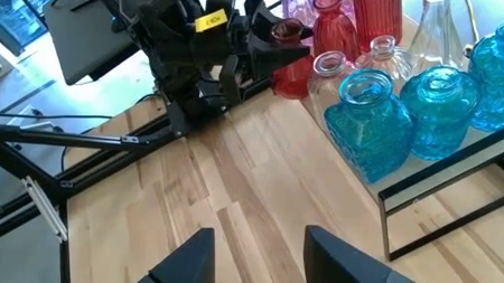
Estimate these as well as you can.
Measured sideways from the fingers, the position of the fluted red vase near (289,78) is 7.8 cm right.
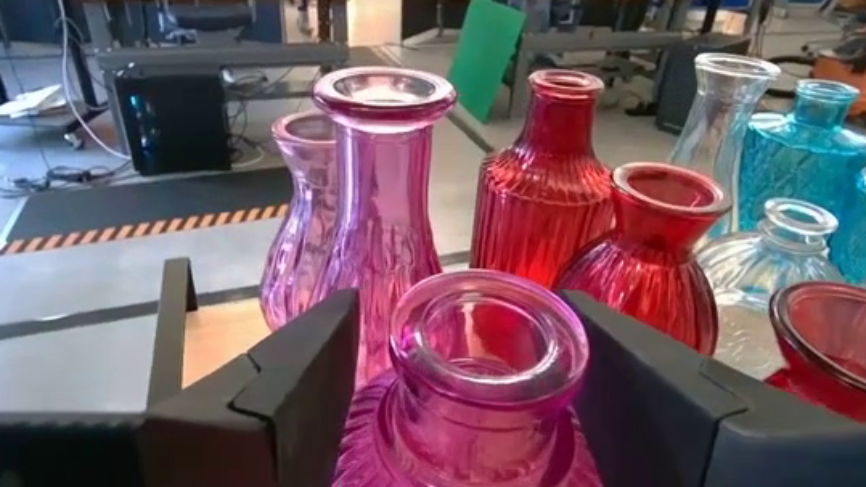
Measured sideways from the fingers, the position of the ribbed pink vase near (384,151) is 1.7 cm left.
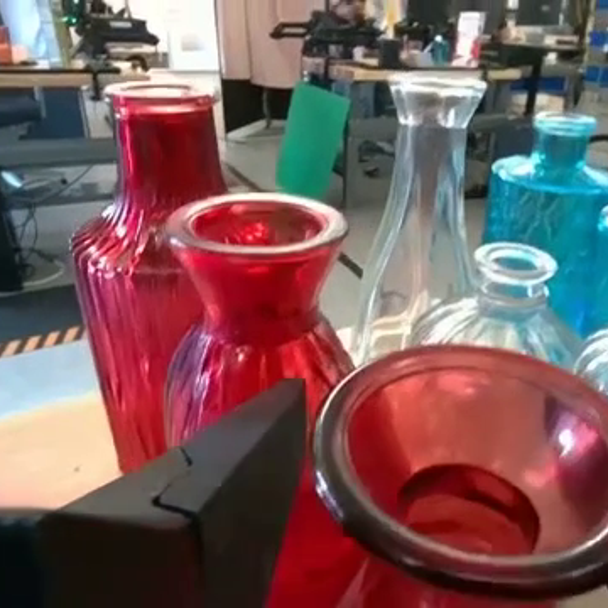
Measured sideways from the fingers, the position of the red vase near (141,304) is 7.7 cm left.
